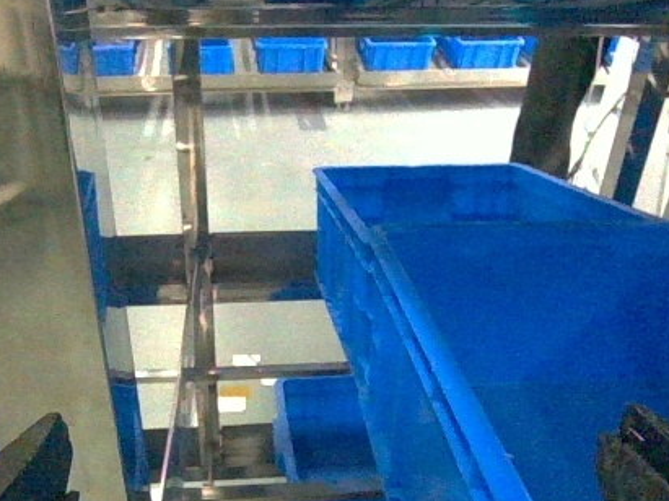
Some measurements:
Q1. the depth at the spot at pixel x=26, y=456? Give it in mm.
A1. Close to 82 millimetres.

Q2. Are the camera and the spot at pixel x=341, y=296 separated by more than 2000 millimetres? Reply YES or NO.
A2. NO

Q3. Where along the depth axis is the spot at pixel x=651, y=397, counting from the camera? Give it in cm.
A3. It's about 62 centimetres away.

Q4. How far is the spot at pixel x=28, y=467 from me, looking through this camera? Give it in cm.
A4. Maybe 8 centimetres.

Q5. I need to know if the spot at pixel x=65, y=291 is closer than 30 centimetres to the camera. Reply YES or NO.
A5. YES

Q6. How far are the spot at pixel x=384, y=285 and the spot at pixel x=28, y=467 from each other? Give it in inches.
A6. They're about 17 inches apart.

